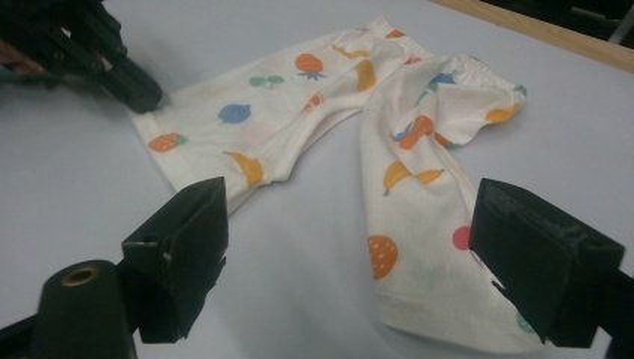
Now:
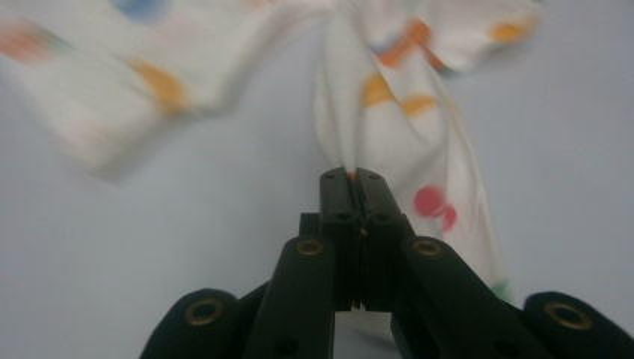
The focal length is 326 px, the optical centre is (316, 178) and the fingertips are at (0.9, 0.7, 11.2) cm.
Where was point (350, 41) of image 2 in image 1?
[374, 137]
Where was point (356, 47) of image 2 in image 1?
[378, 141]
